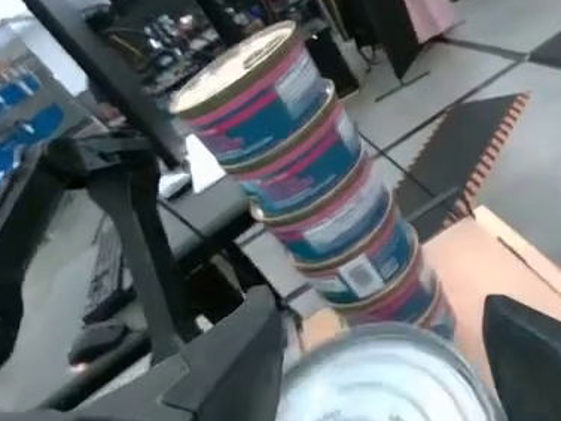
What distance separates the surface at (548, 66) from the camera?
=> 2.52 m
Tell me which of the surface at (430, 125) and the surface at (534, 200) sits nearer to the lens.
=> the surface at (534, 200)
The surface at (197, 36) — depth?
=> 3.93 m
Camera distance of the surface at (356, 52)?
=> 3.95 m
